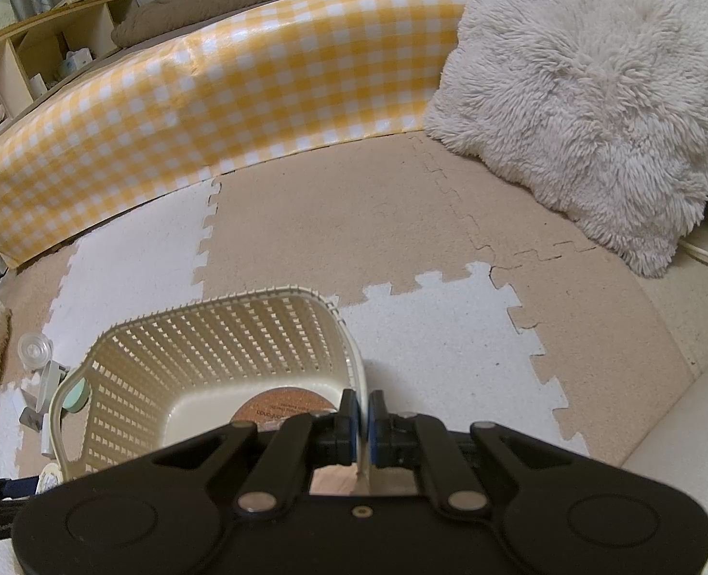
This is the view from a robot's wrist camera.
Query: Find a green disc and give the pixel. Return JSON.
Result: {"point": [79, 394]}
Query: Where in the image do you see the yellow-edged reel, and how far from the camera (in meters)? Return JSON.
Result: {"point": null, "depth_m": null}
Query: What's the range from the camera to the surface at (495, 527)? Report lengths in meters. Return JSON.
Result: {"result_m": 0.044}
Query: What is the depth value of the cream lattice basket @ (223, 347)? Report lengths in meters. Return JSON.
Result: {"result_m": 0.228}
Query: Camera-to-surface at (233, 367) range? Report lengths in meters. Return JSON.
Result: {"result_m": 0.248}
